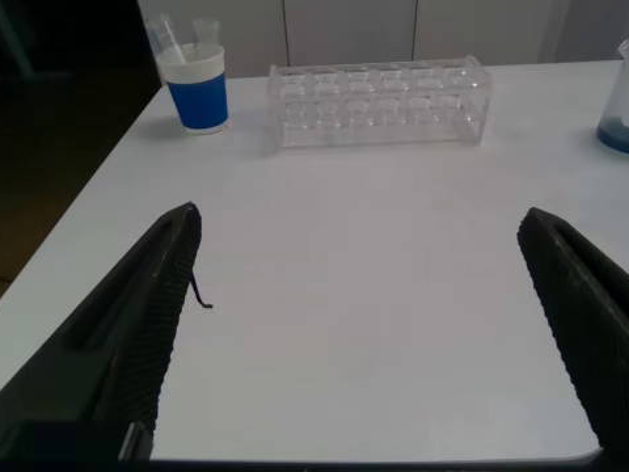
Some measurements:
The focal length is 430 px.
| the blue-and-white paper cup width, estimated | 64 mm. |
| the blue-and-white paper cup camera distance | 482 mm. |
| the blue-and-white paper cup end-to-end length | 104 mm. |
